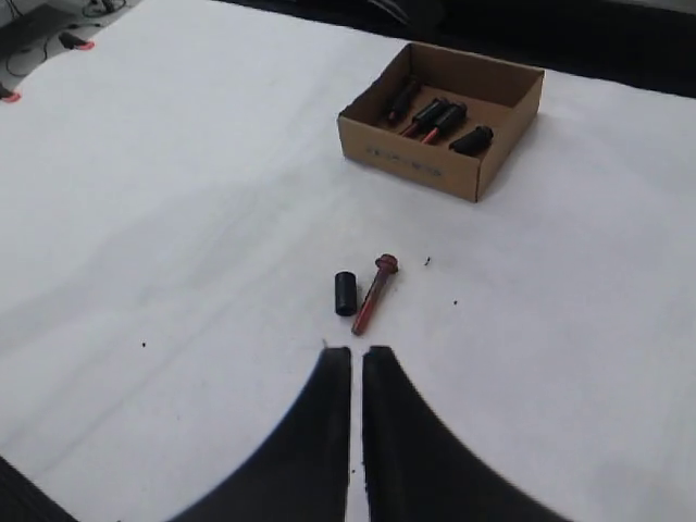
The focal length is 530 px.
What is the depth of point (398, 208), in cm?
49.3
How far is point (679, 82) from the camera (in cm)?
58.0
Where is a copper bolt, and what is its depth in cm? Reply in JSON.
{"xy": [387, 265], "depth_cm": 43.9}
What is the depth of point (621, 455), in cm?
33.8
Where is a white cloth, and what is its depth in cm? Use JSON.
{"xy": [185, 207], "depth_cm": 52.3}
